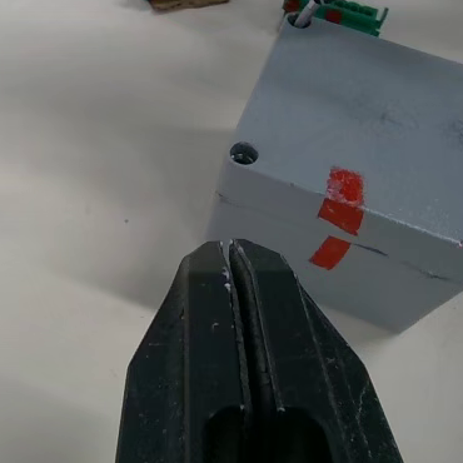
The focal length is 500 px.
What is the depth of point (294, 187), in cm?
12.9
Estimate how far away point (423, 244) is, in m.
0.13
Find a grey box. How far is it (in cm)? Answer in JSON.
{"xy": [352, 111], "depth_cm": 14.7}
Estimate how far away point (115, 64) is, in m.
0.23
